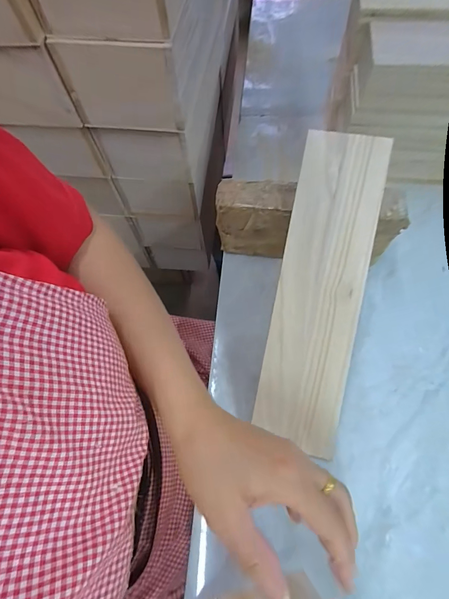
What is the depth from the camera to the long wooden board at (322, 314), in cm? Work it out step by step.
Opposite edges: (353, 133), (293, 442)
Real size parallel to the image plane ≈ 33.3 cm
Apparent size = √((353 − 293)² + (442 − 133)²) = 315 px
Focal length ≈ 310 px
Distance = focal length × real size / apparent size = 310 × 33.3 / 315 = 32.8 cm
